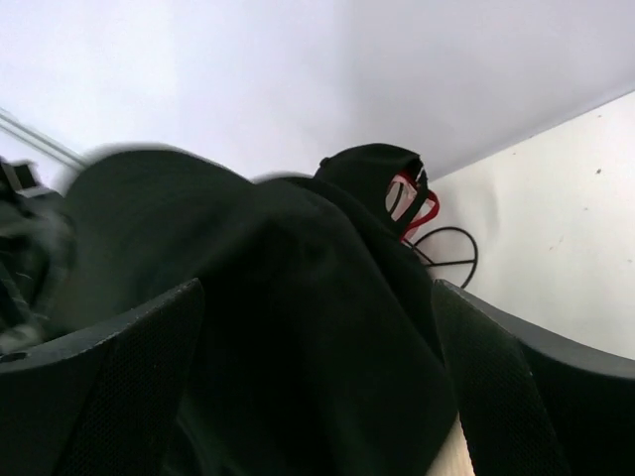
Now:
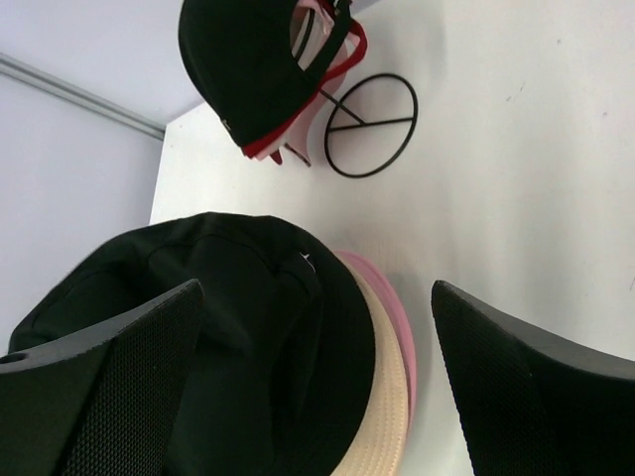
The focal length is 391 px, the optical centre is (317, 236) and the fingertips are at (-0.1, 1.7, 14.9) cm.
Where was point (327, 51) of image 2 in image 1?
[411, 210]
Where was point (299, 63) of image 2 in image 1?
[391, 216]
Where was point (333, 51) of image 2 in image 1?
[415, 210]
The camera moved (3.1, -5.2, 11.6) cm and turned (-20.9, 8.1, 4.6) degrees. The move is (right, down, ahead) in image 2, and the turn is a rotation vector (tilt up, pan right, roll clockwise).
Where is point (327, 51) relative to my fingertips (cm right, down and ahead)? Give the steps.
Match in image 1: (411, 210)
Lens distortion: small
Without the rotation = (411, 210) rotated by (20.9, -8.1, -4.6) degrees = (351, 53)
Shift in x = 351 − 327 = 24 px
Pixels from centre = 351 − 317 = 34 px
Depth = (focal length × move right − pixels from centre × move ahead) / shift = (391 × 3.1 − 34 × 11.6) / 24 = (1212.1 − 394.4) / 24 = 817.7 / 24 = 34.1 cm
Right of the camera = (x − centre x) × depth / focal length = (327 − 317) × 34.1 / 391 = 0.9 cm
Down from the camera = (y − centre y) × depth / focal length = (51 − 236) × 34.1 / 391 = -16.1 cm
Offset = (right, down, depth) − fingertips = (0.9, -16.1, 34.1) − (-0.1, 1.7, 14.9) = (1.0, -17.8, 19.2) cm
Between the fingers? no
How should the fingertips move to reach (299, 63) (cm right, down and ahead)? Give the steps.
Match in image 1: (391, 216)
Lens distortion: small
Without the rotation = (391, 216) rotated by (20.9, -8.1, -4.6) degrees = (330, 61)
Shift in x = 330 − 299 = 31 px
Pixels from centre = 330 − 317 = 13 px
Depth = (focal length × move right − pixels from centre × move ahead) / shift = (391 × 3.1 − 13 × 11.6) / 31 = (1212.1 − 150.8) / 31 = 1061.3 / 31 = 34.2 cm
Right of the camera = (x − centre x) × depth / focal length = (299 − 317) × 34.2 / 391 = -1.6 cm
Down from the camera = (y − centre y) × depth / focal length = (63 − 236) × 34.2 / 391 = -15.1 cm
Offset = (right, down, depth) − fingertips = (-1.6, -15.1, 34.2) − (-0.1, 1.7, 14.9) = (-1.5, -16.8, 19.3) cm
Between the fingers? no
